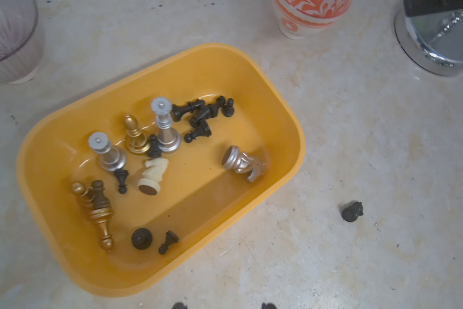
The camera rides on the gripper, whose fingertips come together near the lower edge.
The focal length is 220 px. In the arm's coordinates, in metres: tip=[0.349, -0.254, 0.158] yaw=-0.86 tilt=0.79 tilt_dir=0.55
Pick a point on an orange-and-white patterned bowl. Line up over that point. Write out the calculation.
Orange-and-white patterned bowl: pixel (308, 5)
Spot straight below the gripper: (195, 279)
Offset right in the image ≈ 0.158 m
Offset up in the image ≈ 0.360 m
Image right, in the arm's axes = (cos(yaw), sin(yaw)) = (cos(-0.86), sin(-0.86)) = (0.652, -0.758)
Image up, in the arm's axes = (-sin(yaw), cos(yaw)) = (0.758, 0.652)
Move = offset right × image right + offset up × image up = 0.158 × (0.652, -0.758) + 0.360 × (0.758, 0.652) = (0.376, 0.115) m
New position = tip + move = (0.349, -0.254) + (0.376, 0.115) = (0.725, -0.139) m
Distance to move = √(0.376² + 0.115²) = 0.393 m
Lined up to begin with (within 0.02 m)? 0.393 ≥ 0.02, so no
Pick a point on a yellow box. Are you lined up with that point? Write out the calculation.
Yellow box: pixel (205, 196)
Spot straight below the gripper: (195, 279)
Offset right in the image ≈ 0.009 m
Offset up in the image ≈ 0.084 m
Image right, in the arm's axes = (cos(yaw), sin(yaw)) = (cos(-0.86), sin(-0.86)) = (0.652, -0.758)
Image up, in the arm's axes = (-sin(yaw), cos(yaw)) = (0.758, 0.652)
Move = offset right × image right + offset up × image up = 0.009 × (0.652, -0.758) + 0.084 × (0.758, 0.652) = (0.070, 0.048) m
New position = tip + move = (0.349, -0.254) + (0.070, 0.048) = (0.419, -0.206) m
Distance to move = √(0.070² + 0.048²) = 0.085 m
Lined up (within 0.02 m)? 0.085 ≥ 0.02, so no
